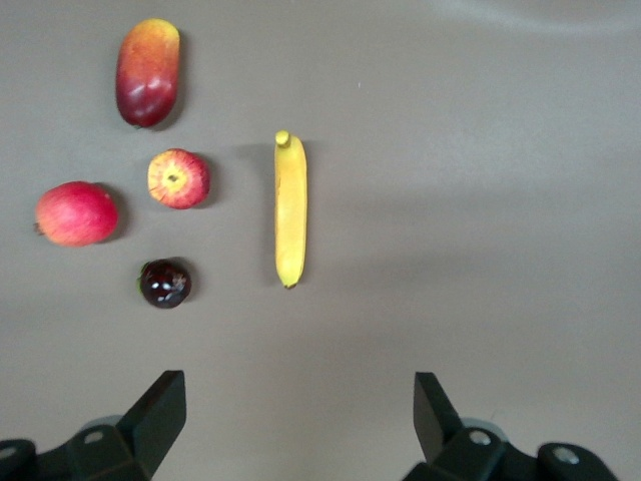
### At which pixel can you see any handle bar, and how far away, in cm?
Handle bar not visible.

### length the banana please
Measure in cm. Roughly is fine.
19

